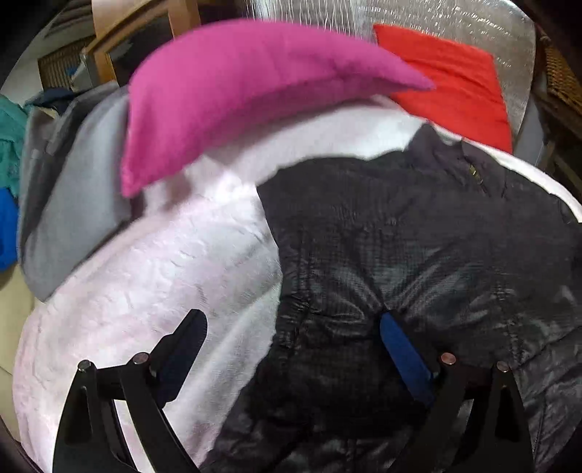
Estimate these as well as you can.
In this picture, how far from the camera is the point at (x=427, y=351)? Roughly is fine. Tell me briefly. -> About 7 centimeters from the camera.
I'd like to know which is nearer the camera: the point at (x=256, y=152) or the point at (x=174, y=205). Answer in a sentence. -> The point at (x=174, y=205) is closer to the camera.
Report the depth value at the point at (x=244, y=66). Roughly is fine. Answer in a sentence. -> The depth is 16 centimeters.
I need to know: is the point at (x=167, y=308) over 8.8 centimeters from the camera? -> Yes.
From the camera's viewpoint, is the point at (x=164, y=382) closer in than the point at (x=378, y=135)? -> Yes.
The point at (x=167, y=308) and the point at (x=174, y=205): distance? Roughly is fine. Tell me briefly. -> Just about 15 centimeters.
